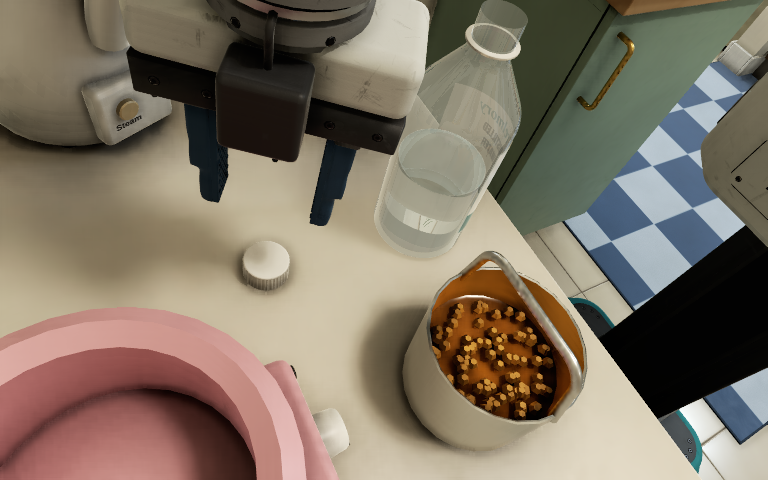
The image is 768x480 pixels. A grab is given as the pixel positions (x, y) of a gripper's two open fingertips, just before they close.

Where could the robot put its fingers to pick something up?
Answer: [[226, 268], [303, 270]]

